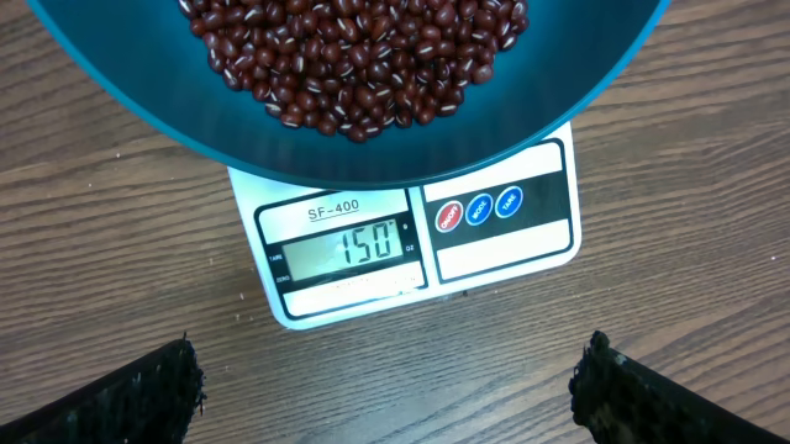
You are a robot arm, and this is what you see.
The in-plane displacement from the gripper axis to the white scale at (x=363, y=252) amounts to 0.015 m left and 0.021 m down.
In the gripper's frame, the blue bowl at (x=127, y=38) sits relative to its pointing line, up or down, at 0.070 m up.
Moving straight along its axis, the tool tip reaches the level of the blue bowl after 0.049 m.
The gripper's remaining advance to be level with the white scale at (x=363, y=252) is 0.089 m.
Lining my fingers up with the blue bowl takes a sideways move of 0.073 m left.
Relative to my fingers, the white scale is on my left.
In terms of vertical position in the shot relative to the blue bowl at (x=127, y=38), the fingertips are further down.
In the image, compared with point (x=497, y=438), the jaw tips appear higher.
